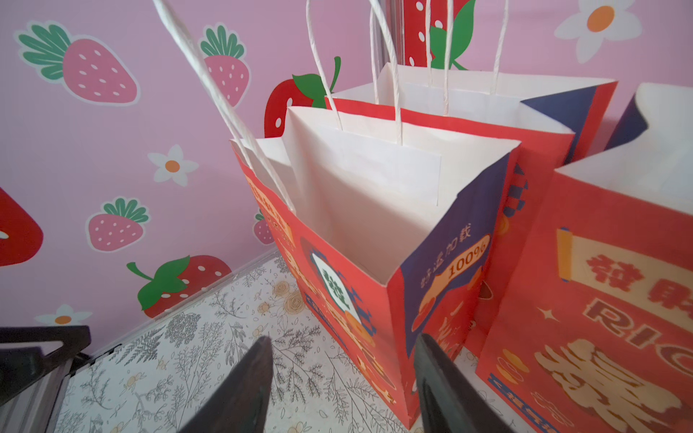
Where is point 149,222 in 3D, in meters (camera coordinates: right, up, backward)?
(-0.317, -0.015, -0.398)

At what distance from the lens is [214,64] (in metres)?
0.341

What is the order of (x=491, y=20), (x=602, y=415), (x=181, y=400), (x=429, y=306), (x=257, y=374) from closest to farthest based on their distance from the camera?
1. (x=257, y=374)
2. (x=429, y=306)
3. (x=602, y=415)
4. (x=491, y=20)
5. (x=181, y=400)

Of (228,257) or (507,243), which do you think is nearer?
(507,243)

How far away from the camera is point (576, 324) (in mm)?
142

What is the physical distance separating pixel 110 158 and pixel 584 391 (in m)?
0.546

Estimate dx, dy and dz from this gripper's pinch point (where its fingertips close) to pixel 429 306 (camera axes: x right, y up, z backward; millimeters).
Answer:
(49, 1, -43)

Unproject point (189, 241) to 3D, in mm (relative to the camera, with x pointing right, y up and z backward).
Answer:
(-281, -51, -447)

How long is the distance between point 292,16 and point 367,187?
29.6 cm

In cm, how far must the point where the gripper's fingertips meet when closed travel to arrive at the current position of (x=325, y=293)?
10.1

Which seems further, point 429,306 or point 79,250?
point 79,250

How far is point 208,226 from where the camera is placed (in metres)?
0.450

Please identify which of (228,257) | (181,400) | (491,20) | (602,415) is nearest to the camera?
(602,415)

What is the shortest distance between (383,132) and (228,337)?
375 mm

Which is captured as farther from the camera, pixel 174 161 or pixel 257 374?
pixel 174 161

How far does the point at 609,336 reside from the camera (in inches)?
5.09

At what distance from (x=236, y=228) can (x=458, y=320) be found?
41.4 cm

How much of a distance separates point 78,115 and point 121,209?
12.9cm

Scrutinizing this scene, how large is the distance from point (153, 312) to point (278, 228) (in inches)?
17.93

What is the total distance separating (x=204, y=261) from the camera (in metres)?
0.481

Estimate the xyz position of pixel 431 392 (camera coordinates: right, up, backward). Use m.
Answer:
(0.025, -0.047, -0.068)

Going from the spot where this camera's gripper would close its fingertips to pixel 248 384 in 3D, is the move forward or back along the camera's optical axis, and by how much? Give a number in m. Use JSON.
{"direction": "back", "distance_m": 0.028}

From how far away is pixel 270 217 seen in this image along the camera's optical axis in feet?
0.703

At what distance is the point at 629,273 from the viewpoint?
0.108 metres

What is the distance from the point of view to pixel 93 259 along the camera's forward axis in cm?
38.5

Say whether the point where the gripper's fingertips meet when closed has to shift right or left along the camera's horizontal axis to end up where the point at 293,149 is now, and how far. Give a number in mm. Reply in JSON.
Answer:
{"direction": "left", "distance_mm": 50}

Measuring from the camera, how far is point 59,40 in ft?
0.873
